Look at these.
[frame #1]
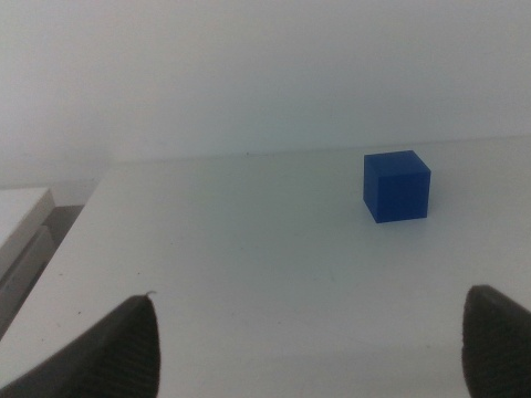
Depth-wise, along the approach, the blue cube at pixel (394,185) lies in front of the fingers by 330 millimeters.
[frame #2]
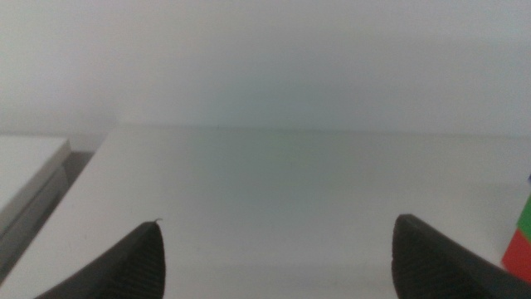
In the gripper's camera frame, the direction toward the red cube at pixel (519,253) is down.
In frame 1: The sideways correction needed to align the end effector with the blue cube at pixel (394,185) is 88 millimeters to the right.
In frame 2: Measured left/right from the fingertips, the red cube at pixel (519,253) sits 247 millimeters to the right.
